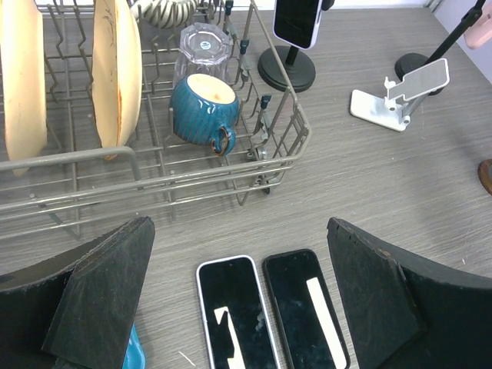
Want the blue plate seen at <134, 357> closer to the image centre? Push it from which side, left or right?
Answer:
Left
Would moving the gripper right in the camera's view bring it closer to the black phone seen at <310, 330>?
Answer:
Yes
